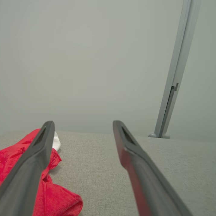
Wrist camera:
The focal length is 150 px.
Q1. Does pixel (111,117) fall at a range of less than 60 inches from the camera?
A) Yes
B) No
A1. A) Yes

Q2. Can you tell if pixel (210,52) is closer to the camera than pixel (58,13)?
A) No
B) Yes
A2. A) No

Q3. Quick sanity check: pixel (0,57) more than 9.3 inches out from the camera?
A) Yes
B) No
A3. A) Yes

